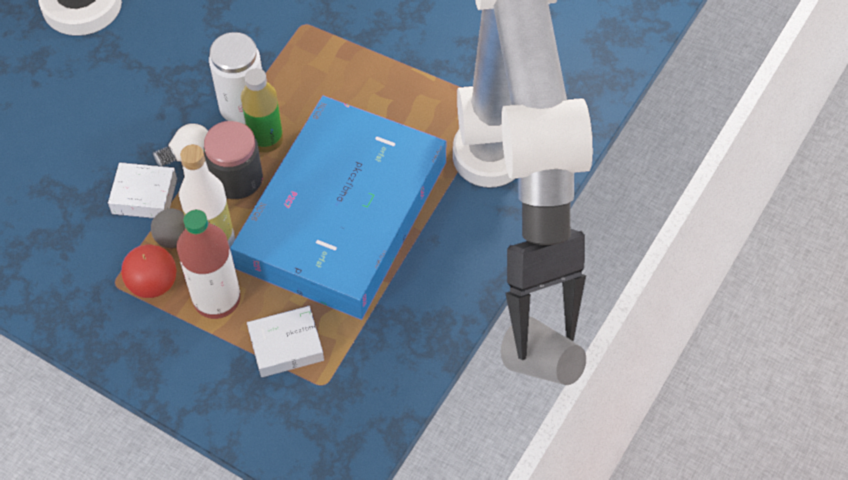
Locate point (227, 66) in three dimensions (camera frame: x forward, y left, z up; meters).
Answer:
(2.017, 0.282, 0.249)

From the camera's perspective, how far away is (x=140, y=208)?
203.1 centimetres

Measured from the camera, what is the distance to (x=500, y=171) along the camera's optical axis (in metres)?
2.047

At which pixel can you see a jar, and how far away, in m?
(232, 71), 2.023 m

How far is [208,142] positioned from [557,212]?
62.0 centimetres

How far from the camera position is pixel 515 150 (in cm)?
154.9

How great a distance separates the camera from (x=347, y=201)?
78.52 inches

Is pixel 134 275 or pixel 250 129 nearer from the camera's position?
pixel 134 275

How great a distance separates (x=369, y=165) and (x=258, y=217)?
178mm

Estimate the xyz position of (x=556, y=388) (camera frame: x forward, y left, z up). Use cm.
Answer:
(267.9, -25.2, -28.3)

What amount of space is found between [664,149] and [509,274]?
142.6 cm

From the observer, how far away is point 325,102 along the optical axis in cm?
208.5

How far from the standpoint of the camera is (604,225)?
9.406 ft

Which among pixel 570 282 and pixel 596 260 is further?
pixel 596 260

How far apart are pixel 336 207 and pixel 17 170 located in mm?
496

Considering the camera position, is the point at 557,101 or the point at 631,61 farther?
the point at 631,61

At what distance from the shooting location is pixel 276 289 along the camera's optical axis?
1.988 meters

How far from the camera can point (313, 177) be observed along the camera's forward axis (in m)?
2.016
